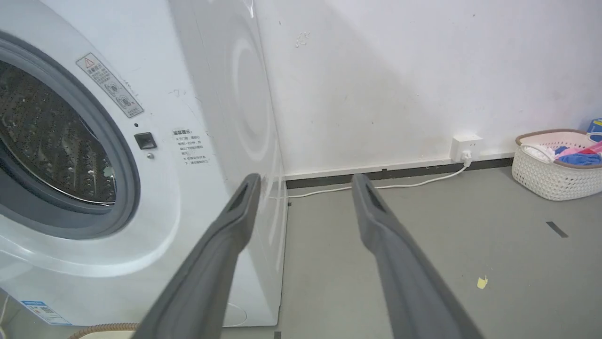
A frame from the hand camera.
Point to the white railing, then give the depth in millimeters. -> not in frame
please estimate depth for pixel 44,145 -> around 469 mm
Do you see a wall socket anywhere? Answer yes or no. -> yes
